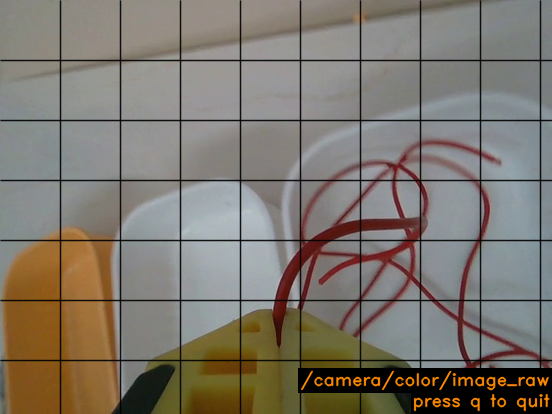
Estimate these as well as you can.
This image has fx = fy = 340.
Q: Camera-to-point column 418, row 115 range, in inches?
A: Depth: 8.0 in.
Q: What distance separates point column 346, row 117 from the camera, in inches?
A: It's roughly 11.2 in from the lens.
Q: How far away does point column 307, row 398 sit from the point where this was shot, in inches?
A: About 2.2 in.
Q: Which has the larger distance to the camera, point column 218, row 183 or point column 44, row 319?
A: Point column 44, row 319 sits farther back.
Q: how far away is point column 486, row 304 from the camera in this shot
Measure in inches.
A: 8.8 in from the camera.
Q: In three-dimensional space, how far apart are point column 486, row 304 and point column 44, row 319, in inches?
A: 17.6 in
